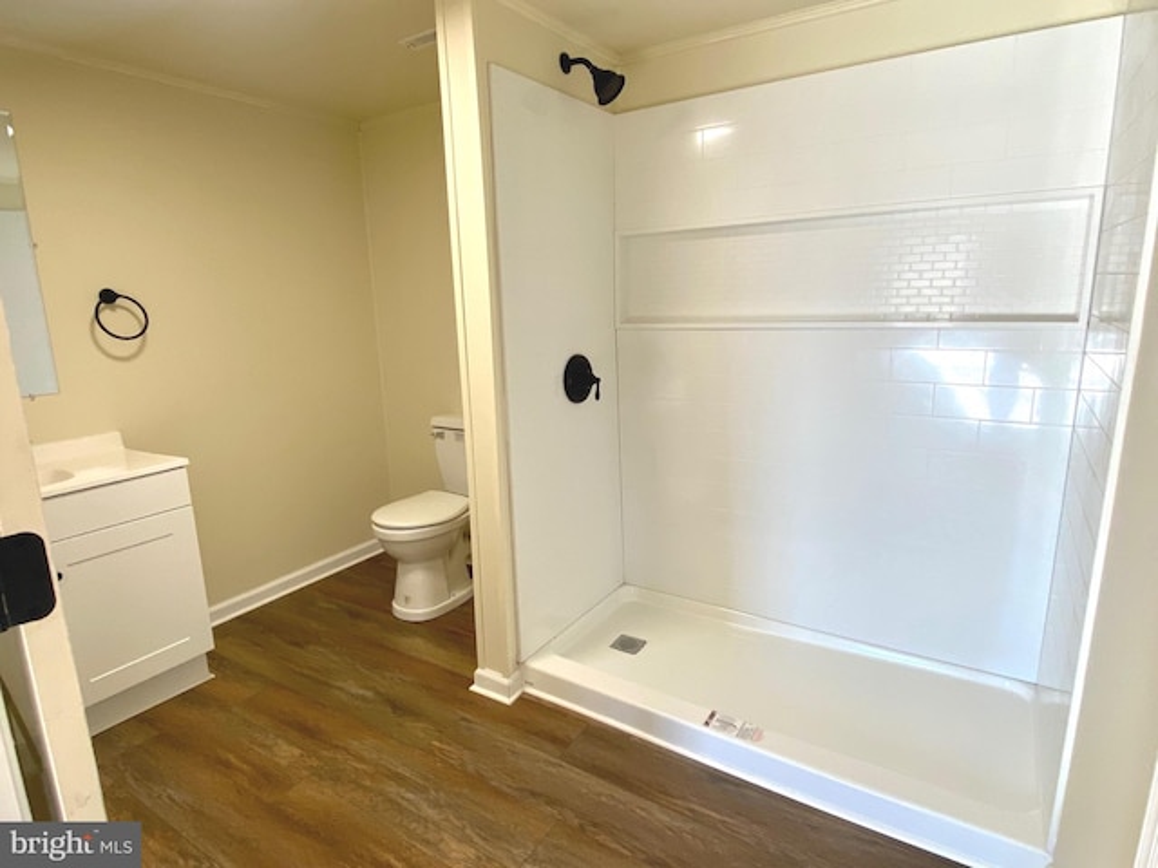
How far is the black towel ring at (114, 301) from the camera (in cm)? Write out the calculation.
Endpoints: (92, 315), (149, 315)
Actual size ≈ 21.0 cm
Apparent size = 149 - 92 = 57 px
Focal length ≈ 650 px
Depth = focal length * actual size / apparent size = 650 * 21.0 / 57 = 239.5 cm
